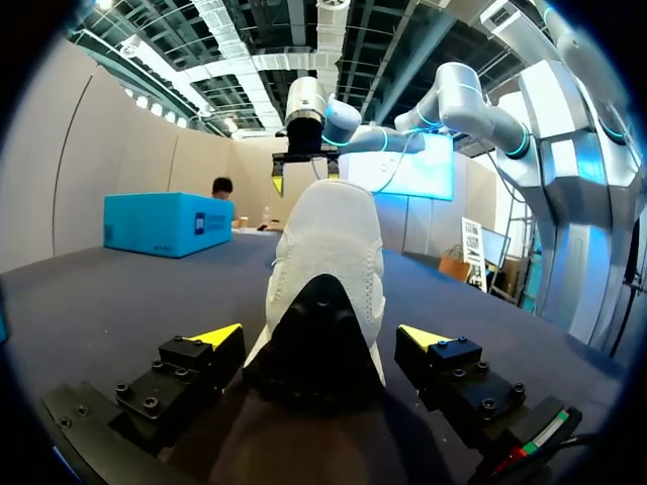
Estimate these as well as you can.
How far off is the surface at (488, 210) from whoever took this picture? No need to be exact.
226 cm
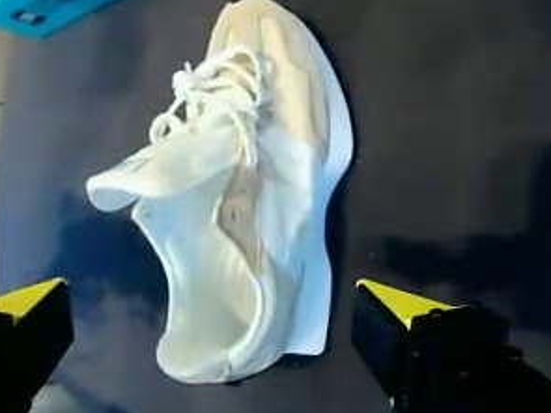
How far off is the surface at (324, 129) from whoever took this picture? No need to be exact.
26 cm
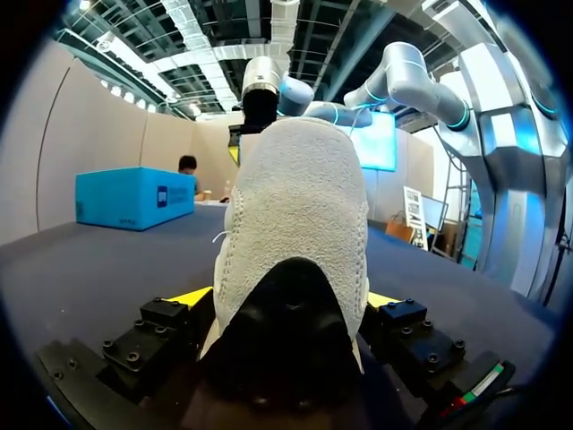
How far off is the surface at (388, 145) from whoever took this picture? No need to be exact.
165 cm
